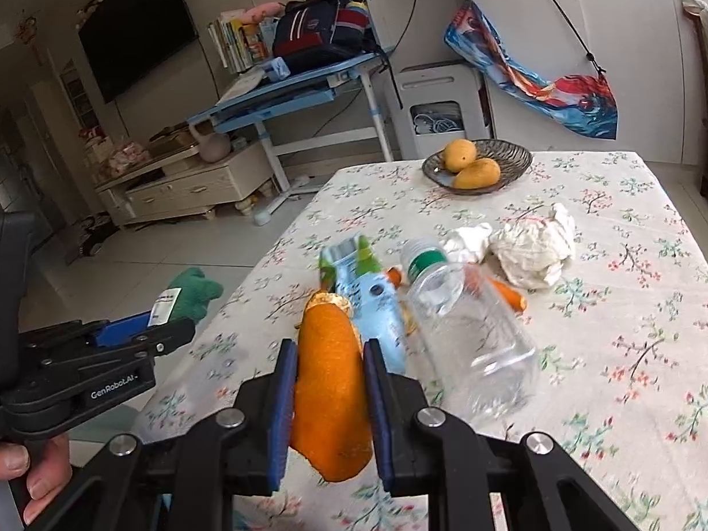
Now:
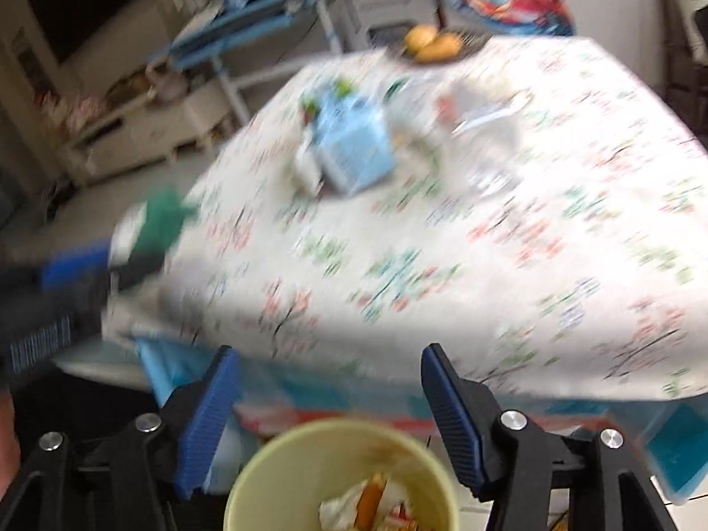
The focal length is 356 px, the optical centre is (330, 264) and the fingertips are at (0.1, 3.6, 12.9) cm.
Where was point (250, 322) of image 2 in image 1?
[249, 504]
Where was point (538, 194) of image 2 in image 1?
[543, 419]
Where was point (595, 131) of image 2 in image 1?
[624, 320]
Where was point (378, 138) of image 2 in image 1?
[391, 342]
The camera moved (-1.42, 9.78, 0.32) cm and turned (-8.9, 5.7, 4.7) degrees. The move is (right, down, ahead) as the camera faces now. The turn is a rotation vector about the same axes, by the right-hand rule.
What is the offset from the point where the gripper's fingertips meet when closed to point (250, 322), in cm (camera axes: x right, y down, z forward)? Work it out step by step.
Same point in image 1: (249, 504)
Lens distortion: too large to triangulate
Depth ~ 20.4 cm
Right of the camera ~ -4.8 cm
Down from the camera ~ 3.4 cm
Offset = (right, down, depth) - fingertips = (-4.8, 3.4, 20.4) - (0.1, 3.6, 12.9) = (-4.9, -0.2, 7.5) cm
Between the fingers? no
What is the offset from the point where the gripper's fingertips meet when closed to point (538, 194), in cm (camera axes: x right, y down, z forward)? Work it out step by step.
Same point in image 1: (543, 419)
Lens distortion: too large to triangulate
Depth ~ 18.9 cm
Right of the camera ~ 12.8 cm
Down from the camera ~ -4.4 cm
Offset = (right, down, depth) - fingertips = (12.8, -4.4, 18.9) - (0.1, 3.6, 12.9) = (12.7, -8.0, 6.0) cm
Between the fingers? no
